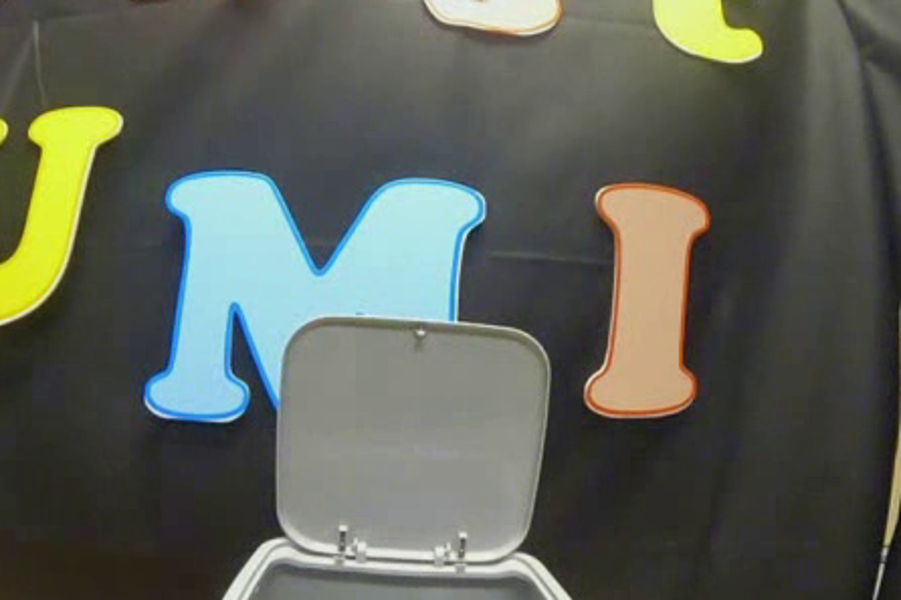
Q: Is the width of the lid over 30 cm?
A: No.
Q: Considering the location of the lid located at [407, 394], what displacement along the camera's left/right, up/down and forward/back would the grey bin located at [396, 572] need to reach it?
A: Right: 1 cm, up: 15 cm and back: 1 cm.
